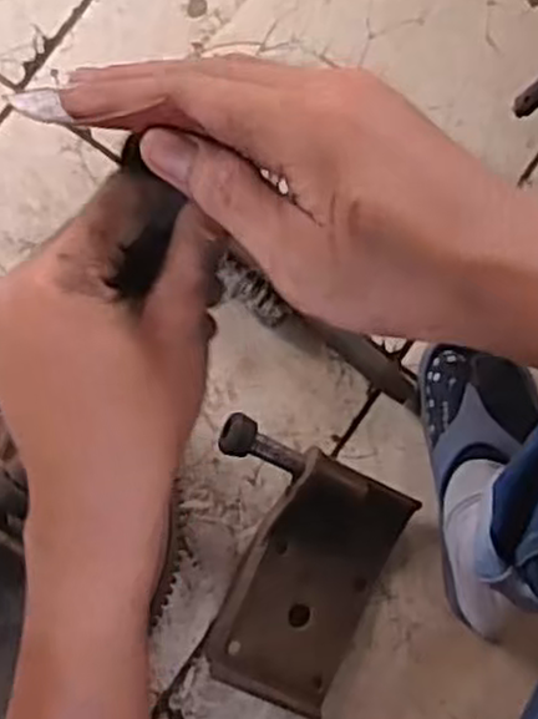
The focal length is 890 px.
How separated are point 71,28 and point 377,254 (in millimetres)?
642

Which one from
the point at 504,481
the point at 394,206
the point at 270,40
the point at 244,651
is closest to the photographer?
the point at 394,206

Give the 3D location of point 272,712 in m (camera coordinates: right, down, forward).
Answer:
(0.003, 0.295, 0.729)

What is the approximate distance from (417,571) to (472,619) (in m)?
0.076

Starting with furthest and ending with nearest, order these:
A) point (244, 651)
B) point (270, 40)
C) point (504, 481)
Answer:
1. point (270, 40)
2. point (244, 651)
3. point (504, 481)

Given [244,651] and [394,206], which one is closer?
[394,206]

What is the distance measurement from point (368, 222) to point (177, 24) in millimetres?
624

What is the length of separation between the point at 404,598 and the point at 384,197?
0.570m

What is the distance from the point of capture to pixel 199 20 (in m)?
0.812

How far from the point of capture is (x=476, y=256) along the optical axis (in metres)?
0.258

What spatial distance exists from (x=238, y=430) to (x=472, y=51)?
416 mm

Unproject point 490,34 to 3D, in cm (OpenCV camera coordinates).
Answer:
(20.1, -29.4, 82.9)

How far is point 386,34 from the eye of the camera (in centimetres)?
82.5

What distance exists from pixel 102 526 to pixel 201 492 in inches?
18.68

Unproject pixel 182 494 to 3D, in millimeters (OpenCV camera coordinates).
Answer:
(-73, 113, 745)

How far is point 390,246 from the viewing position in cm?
25.4

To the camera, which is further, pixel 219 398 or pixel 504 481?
pixel 219 398

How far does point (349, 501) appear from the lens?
2.362 feet

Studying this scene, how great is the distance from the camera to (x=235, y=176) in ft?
0.866

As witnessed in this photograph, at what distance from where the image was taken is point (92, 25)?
808 mm

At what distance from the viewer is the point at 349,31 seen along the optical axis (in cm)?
82.2

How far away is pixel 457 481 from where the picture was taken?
2.333 feet

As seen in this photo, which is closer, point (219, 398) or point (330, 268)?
point (330, 268)
